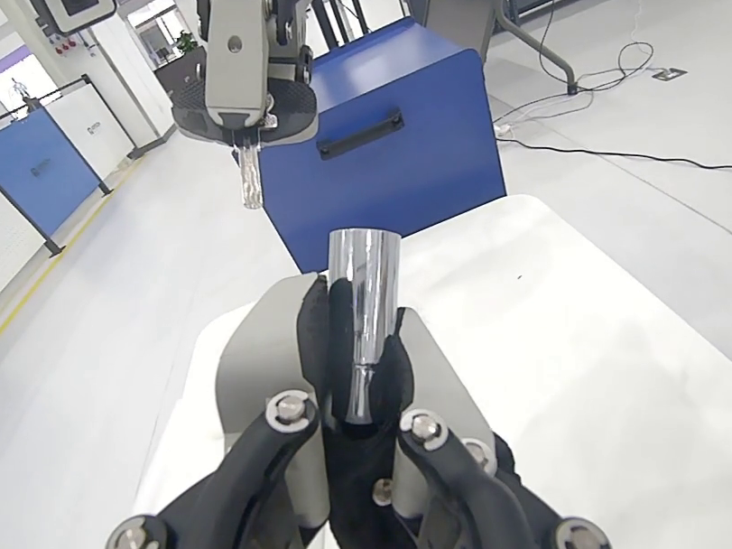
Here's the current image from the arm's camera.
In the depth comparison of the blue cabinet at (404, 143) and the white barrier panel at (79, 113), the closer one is the blue cabinet.
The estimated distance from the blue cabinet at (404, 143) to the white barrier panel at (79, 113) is 5.772 metres.
